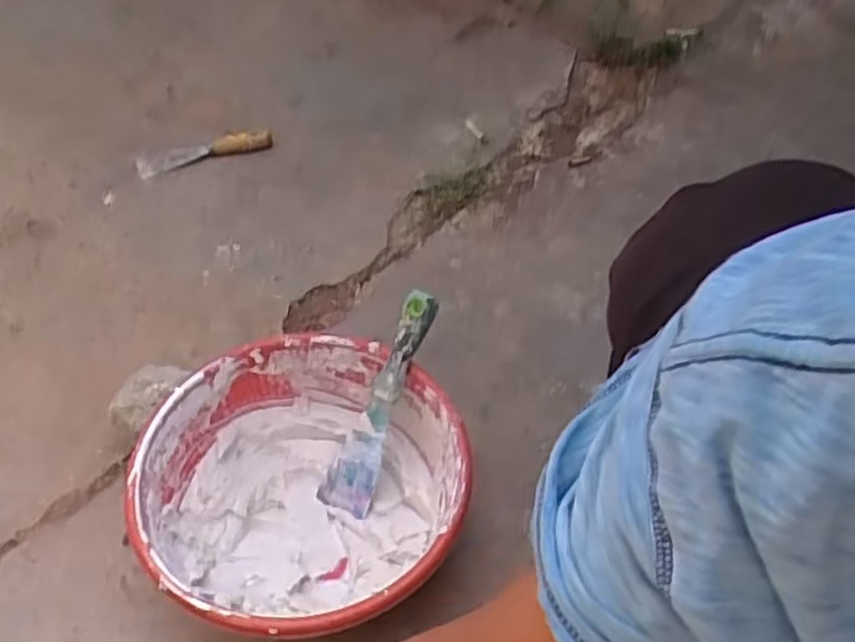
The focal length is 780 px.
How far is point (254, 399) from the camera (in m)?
0.589
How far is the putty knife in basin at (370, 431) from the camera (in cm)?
67.0
